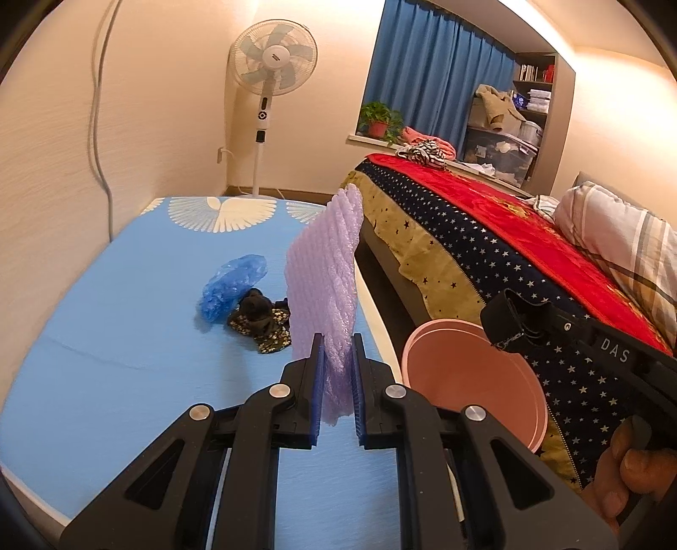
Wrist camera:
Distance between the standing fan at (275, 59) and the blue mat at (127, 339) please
125.8 centimeters
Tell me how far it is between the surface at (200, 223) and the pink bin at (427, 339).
47.8 centimeters
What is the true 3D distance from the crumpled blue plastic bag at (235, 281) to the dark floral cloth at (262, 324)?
6.1 centimeters
